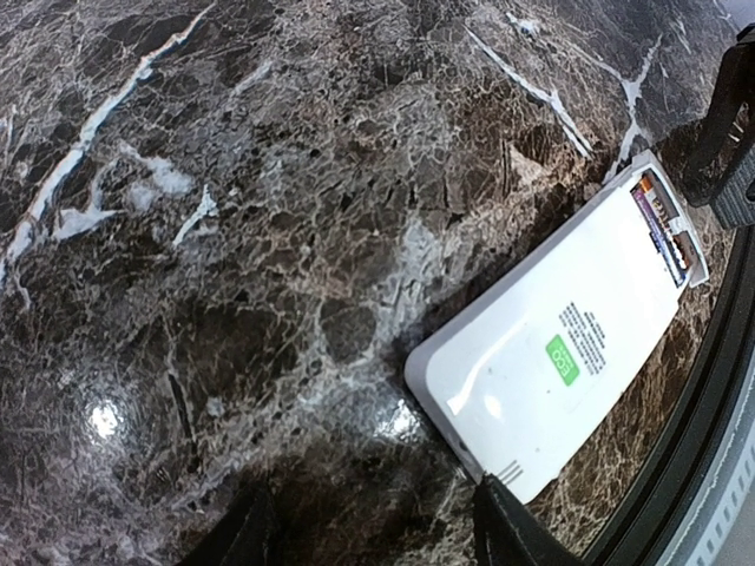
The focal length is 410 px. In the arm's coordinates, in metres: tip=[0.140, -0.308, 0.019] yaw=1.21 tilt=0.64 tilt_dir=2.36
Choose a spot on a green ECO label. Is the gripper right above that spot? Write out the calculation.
Green ECO label: pixel (557, 350)
Going straight down, the gripper lands at: (365, 486)
Gap right in the picture ≈ 0.052 m
Gap up in the picture ≈ 0.036 m
Picture right, in the arm's axes = (cos(yaw), sin(yaw)) = (cos(1.21), sin(1.21)) = (0.353, 0.936)
Picture up, in the arm's axes = (-sin(yaw), cos(yaw)) = (-0.936, 0.353)
Move = gap right · picture right + gap up · picture up = 0.052 · (0.353, 0.936) + 0.036 · (-0.936, 0.353) = (-0.015, 0.061) m
Goal = tip + move = (0.140, -0.308) + (-0.015, 0.061) = (0.125, -0.247) m
Length of the move = √((-0.015)² + 0.061²) = 0.063 m
Lined up (within 0.02 m)? 0.063 ≥ 0.02, so no
